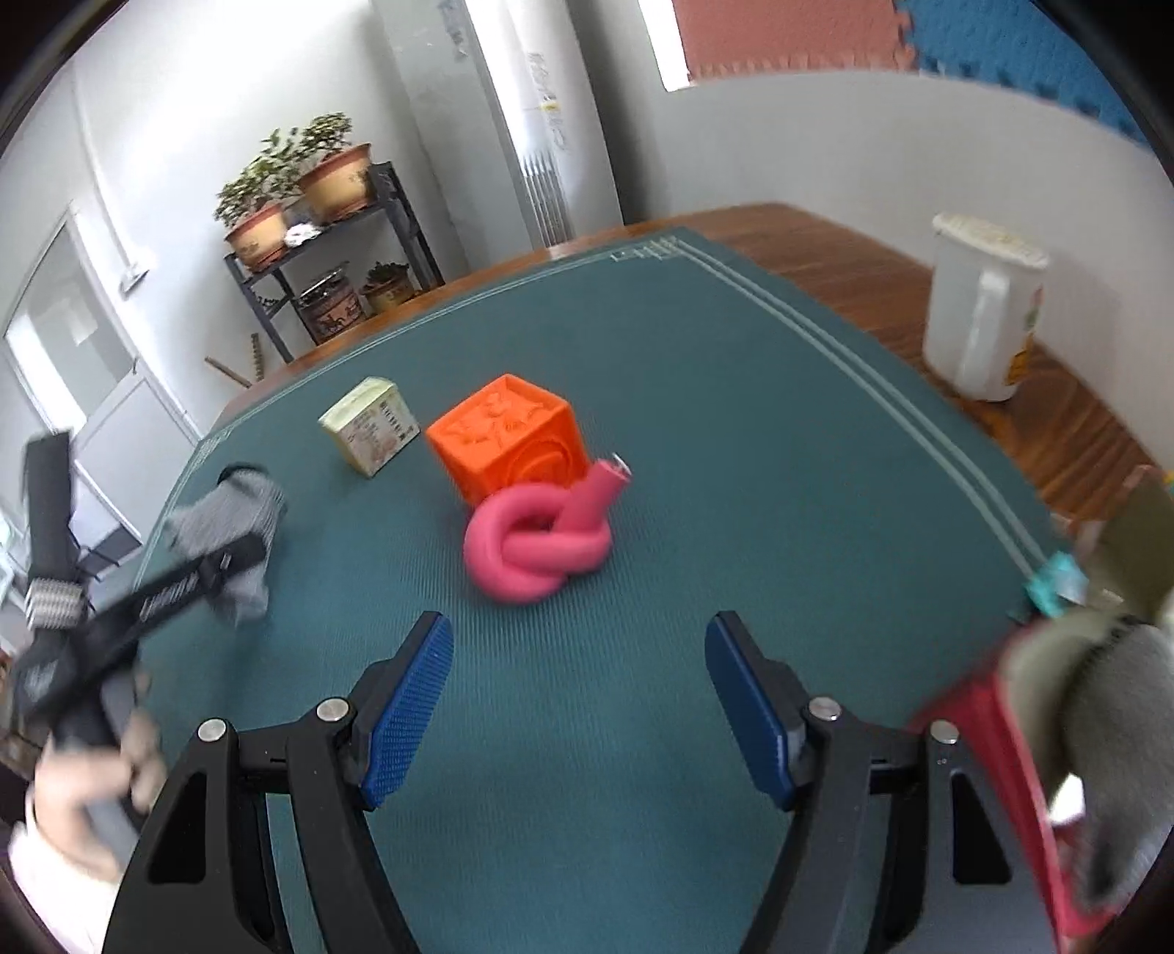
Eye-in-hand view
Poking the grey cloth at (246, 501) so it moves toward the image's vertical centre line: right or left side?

left

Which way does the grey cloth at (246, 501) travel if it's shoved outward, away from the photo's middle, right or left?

left

